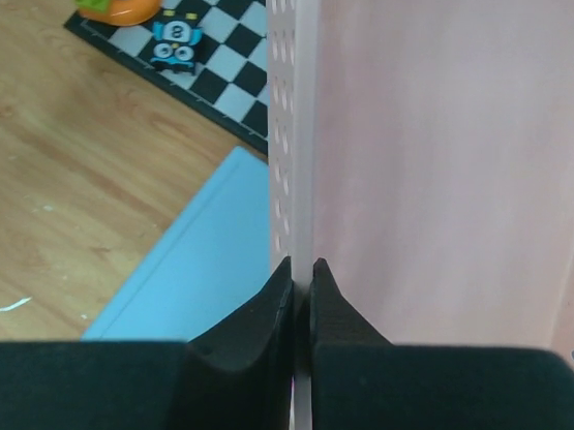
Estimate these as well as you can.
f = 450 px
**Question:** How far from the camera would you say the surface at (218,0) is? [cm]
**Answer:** 54.2cm.

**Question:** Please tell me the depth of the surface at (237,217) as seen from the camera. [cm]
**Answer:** 43.4cm.

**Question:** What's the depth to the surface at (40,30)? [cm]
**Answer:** 54.4cm.

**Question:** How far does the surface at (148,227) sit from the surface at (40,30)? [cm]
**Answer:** 27.1cm.

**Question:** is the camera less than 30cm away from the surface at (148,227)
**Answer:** No.

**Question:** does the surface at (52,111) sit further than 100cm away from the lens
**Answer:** No.

